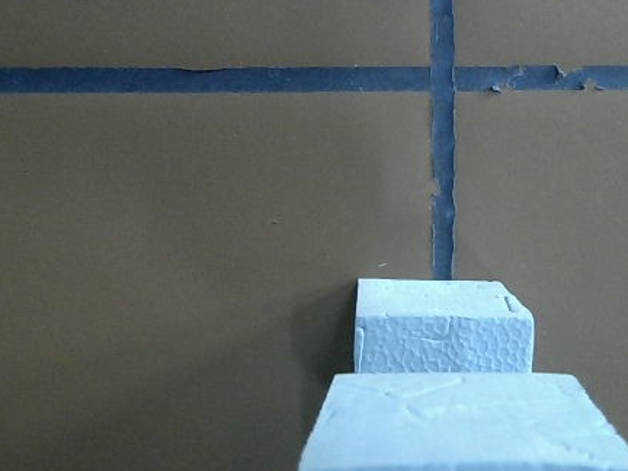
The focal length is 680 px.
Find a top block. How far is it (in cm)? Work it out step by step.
Position in the image: (415, 326)
Opposite edges: (356, 326), (532, 326)
Size in pixels = 532 - 356 = 176 px
Real size ≈ 5.8 cm
Depth = focal length · real size / size in pixels = 680 · 5.8 / 176 = 22.4 cm
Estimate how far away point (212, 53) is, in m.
0.267
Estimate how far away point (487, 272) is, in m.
0.283
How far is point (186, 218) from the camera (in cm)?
27.2
